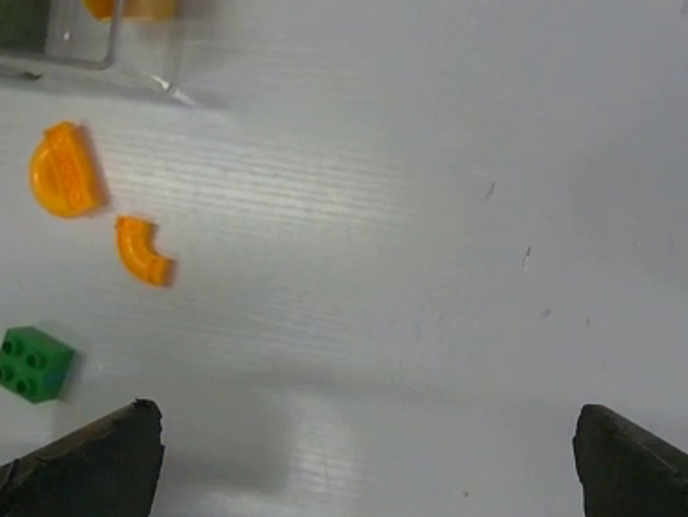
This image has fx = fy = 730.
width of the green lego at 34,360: 0.037 meters.
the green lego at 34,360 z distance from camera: 0.391 meters.
